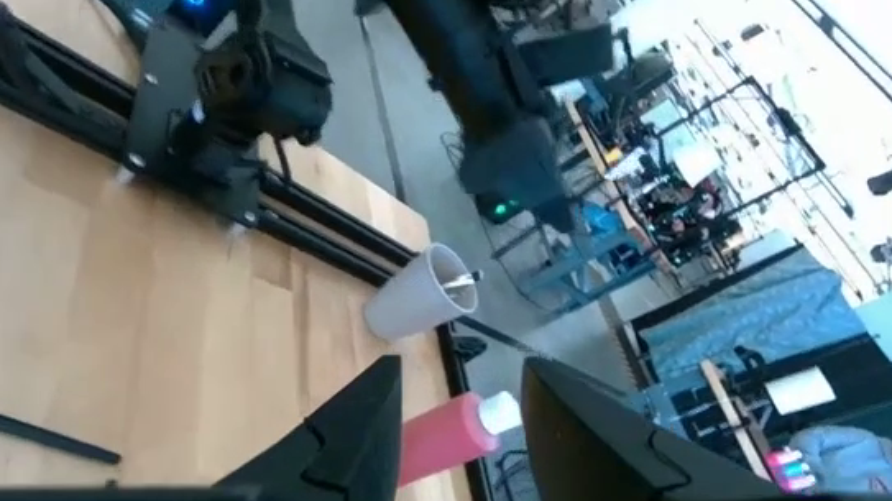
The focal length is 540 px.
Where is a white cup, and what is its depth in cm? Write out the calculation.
Position in the image: (411, 306)
Edges: (365, 316), (468, 271)
Apparent span = sqrt((468 - 365)^2 + (316 - 271)^2) = 112 px
Real span: about 12.6 cm
Depth = focal length * real span / apparent span = 540 * 12.6 / 112 = 60.8 cm
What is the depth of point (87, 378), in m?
0.338
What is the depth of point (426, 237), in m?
0.824
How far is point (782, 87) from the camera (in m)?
4.123
